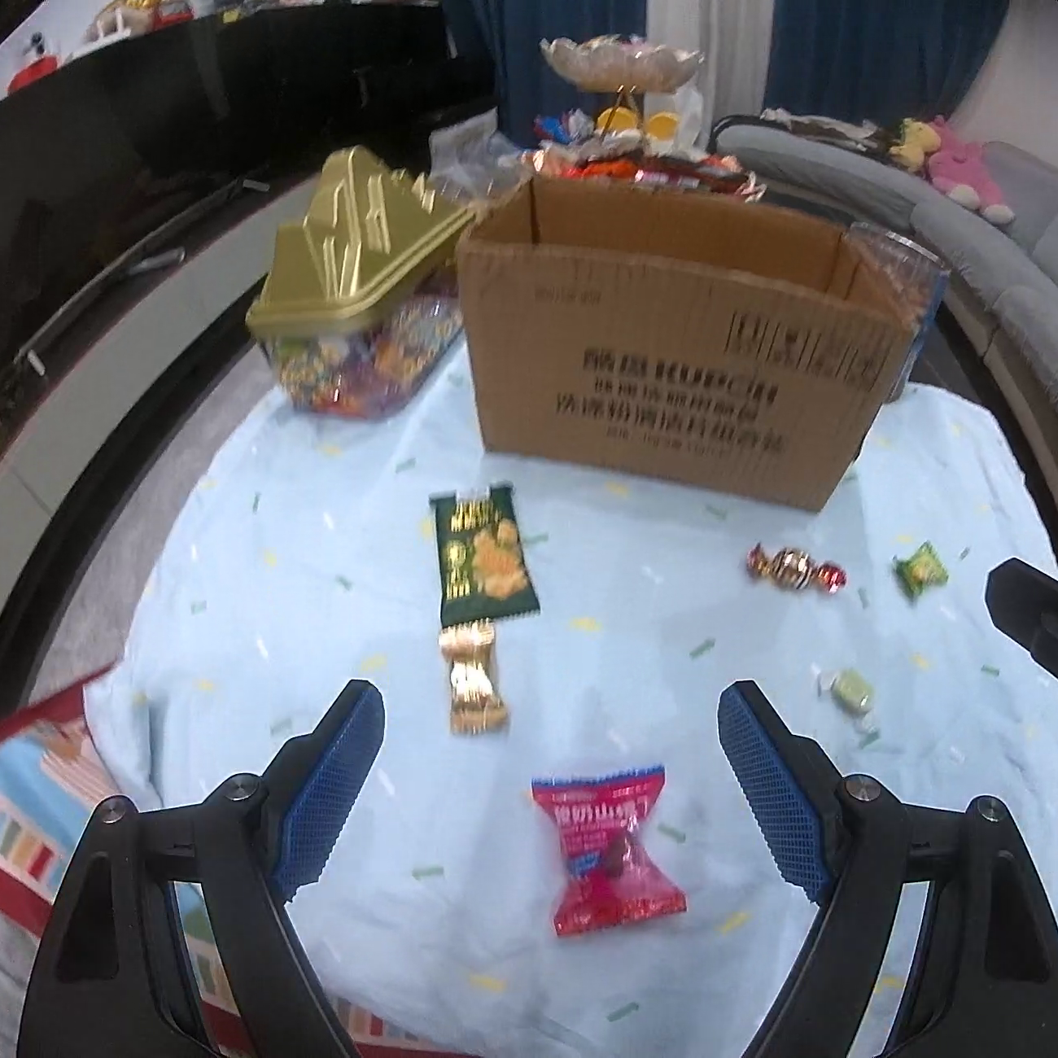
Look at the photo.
closer one? the red packet at [599, 817] / the faceted gold lid at [373, 233]
Answer: The red packet.
how wide would u say the dark green snack packet at [482, 560] is
[cm]
Answer: 4.6 cm.
Which is more close to camera, the cardboard box at [680, 336] or the dark green snack packet at [482, 560]?
Answer: The cardboard box.
